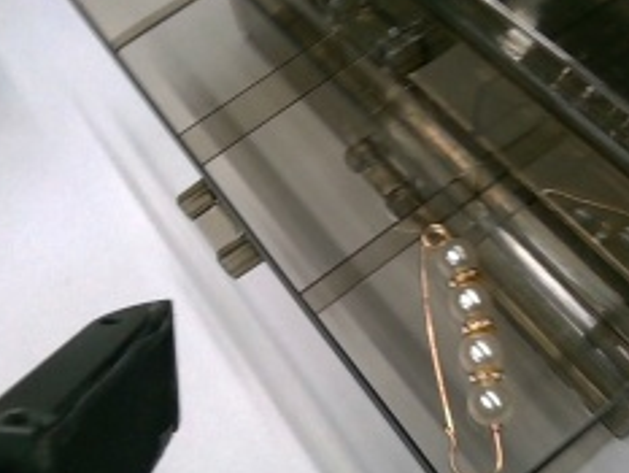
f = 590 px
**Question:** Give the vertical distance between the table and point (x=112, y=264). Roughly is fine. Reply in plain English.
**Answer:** Measured up from the table, point (x=112, y=264) is at 0 millimeters.

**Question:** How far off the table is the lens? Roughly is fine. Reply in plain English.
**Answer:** The camera is 196 millimeters above the table.

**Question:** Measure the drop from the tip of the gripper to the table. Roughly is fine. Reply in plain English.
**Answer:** To bring its tips level with the table, the hand must descend 91 millimeters.

